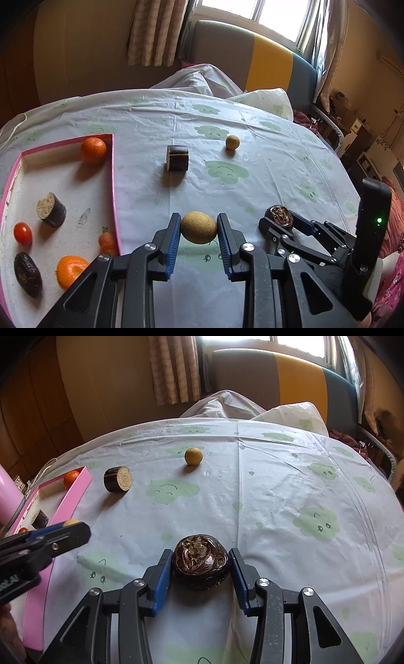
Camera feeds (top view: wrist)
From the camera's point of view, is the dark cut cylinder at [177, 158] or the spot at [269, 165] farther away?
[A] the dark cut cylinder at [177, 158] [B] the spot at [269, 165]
B
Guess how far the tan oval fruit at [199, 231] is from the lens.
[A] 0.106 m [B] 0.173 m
A
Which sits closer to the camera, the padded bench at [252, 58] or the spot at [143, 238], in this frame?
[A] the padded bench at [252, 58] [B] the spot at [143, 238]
B
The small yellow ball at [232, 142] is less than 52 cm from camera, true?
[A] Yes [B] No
A
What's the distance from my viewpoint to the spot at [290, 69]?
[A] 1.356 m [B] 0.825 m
B
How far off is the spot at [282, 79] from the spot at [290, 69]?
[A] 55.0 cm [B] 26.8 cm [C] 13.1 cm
C
